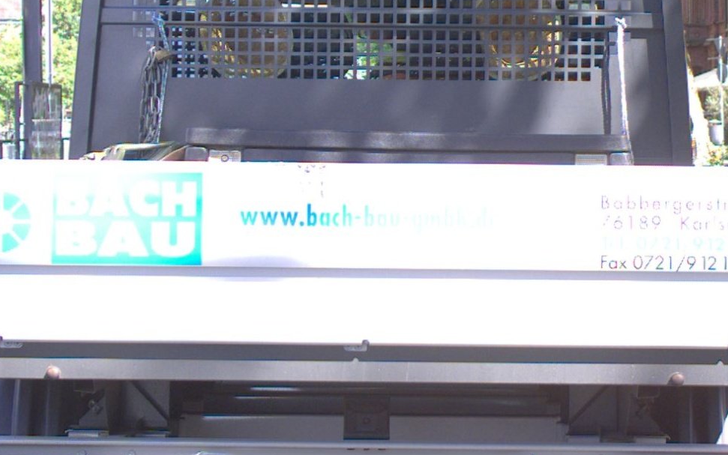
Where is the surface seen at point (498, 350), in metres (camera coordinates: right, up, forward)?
(0.30, -0.27, 5.73)

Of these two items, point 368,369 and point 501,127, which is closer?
point 368,369

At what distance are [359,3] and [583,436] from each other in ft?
5.82

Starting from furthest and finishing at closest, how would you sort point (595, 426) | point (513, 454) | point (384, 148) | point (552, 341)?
point (384, 148) → point (513, 454) → point (595, 426) → point (552, 341)

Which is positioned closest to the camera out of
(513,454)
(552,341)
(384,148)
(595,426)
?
(552,341)

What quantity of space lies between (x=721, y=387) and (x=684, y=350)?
124mm

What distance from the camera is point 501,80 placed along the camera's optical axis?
8150 millimetres

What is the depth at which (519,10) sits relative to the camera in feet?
26.7

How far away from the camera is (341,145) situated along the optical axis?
810cm

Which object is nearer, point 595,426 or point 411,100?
point 595,426

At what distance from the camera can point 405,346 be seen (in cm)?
574

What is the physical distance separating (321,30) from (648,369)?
8.75 feet

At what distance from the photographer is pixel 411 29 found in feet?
26.3

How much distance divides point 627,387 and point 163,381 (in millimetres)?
1043

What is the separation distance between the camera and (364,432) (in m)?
6.95

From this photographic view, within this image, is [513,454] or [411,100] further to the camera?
[411,100]

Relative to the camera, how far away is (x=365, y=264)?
5739 mm

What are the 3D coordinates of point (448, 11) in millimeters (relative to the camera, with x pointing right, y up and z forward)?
(267, 676, 8081)

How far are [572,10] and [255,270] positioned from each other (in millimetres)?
2643

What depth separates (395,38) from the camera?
26.6 feet

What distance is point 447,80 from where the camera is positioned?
8.15 metres

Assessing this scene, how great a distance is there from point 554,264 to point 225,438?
5.40 ft

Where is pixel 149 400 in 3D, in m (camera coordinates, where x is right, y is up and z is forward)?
(-0.50, -0.40, 5.97)
